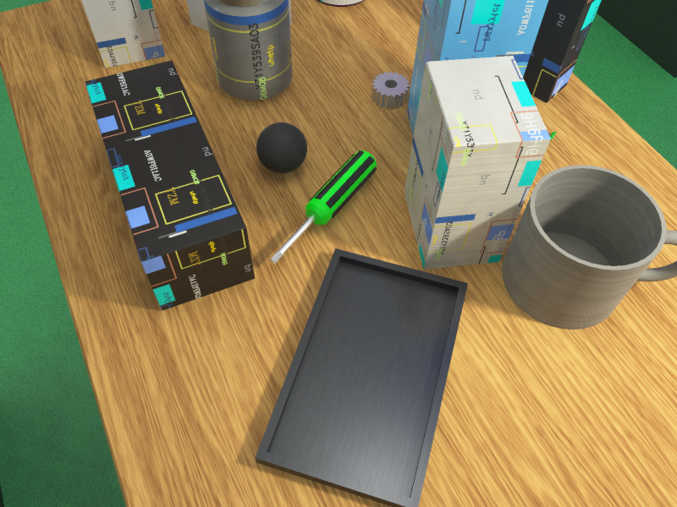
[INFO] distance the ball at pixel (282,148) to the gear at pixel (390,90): 0.14 metres
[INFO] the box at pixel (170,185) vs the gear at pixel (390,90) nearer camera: The box
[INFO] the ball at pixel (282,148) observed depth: 0.50 metres
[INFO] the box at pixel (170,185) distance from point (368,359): 0.19 metres
